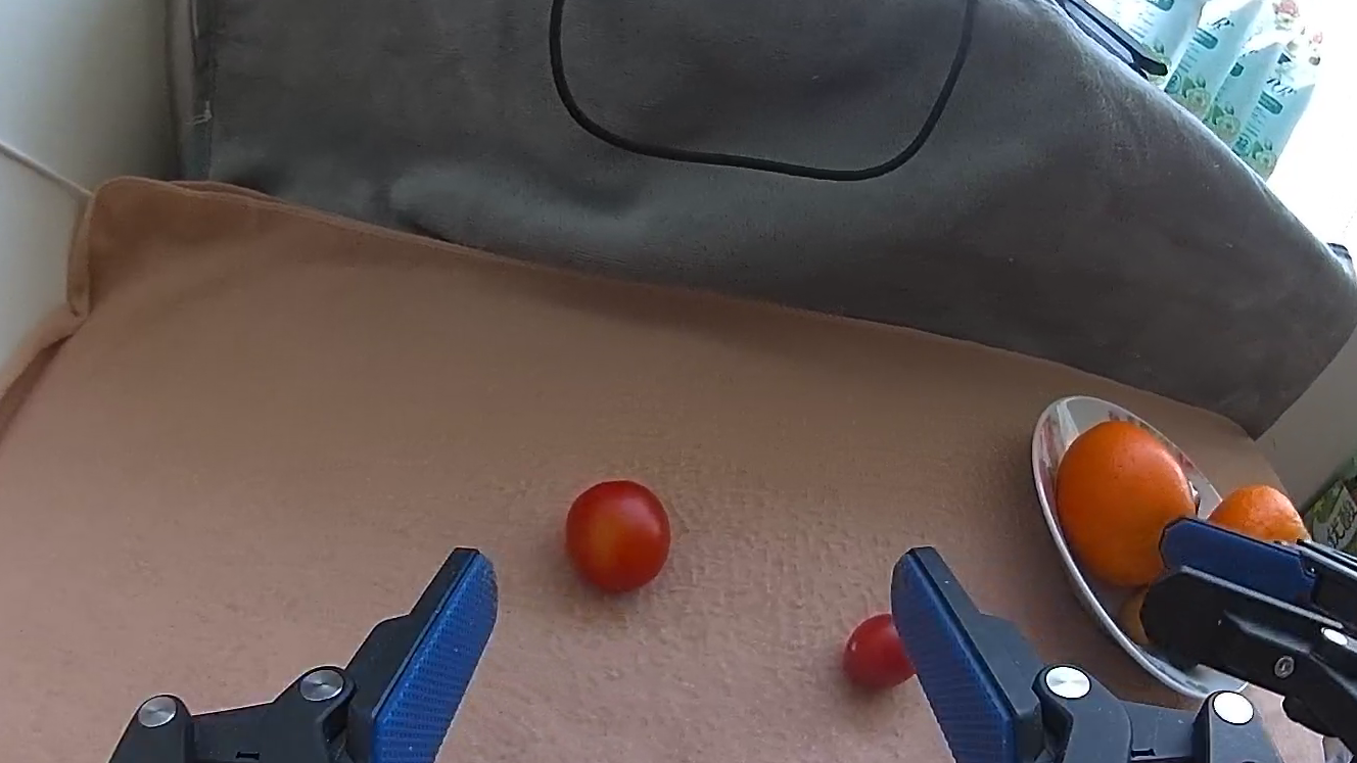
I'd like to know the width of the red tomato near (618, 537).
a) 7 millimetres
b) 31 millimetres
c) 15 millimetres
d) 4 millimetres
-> b
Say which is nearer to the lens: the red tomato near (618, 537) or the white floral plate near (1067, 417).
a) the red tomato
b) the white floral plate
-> a
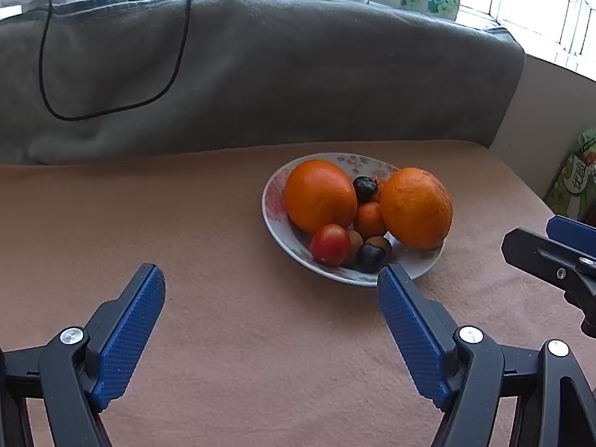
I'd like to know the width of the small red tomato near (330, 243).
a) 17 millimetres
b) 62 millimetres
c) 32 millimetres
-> c
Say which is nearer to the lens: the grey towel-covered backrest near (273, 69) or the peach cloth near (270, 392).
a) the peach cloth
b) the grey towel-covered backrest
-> a
